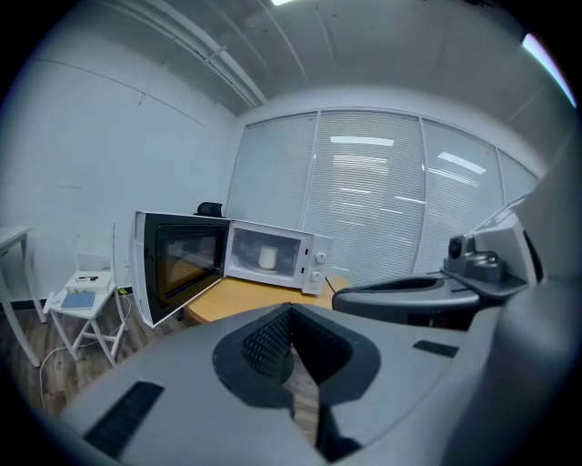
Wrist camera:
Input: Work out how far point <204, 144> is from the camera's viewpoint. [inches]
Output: Approximately 60.2 in.
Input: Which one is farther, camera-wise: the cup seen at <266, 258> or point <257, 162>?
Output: Point <257, 162> is further away.
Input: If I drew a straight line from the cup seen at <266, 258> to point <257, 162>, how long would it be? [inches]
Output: Somewhere around 59.7 in.
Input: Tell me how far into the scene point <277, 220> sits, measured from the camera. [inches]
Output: Somewhere near 61.0 in.
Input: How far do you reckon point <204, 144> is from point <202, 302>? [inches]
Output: It's about 82.6 in.
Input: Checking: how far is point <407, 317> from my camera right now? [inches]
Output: Somewhere near 2.5 in.
